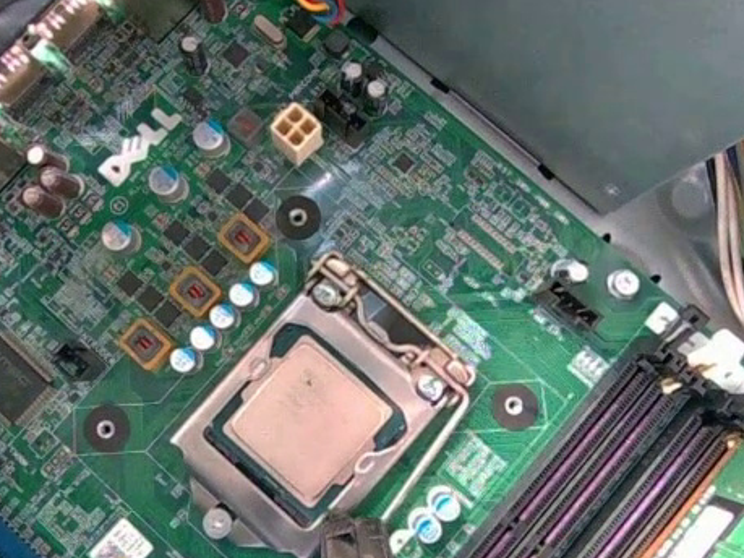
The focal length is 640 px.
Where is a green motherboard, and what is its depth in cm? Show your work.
Position in the image: (422, 206)
Edges: (41, 555), (421, 91)
Span in pixels = √((421 - 41)² + (555 - 91)²) = 600 px
Real span ≈ 16.1 cm
Distance = focal length · real span / span in pixels = 640 · 16.1 / 600 = 17.2 cm
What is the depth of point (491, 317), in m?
0.171
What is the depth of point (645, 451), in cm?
16.1
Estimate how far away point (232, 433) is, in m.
0.163
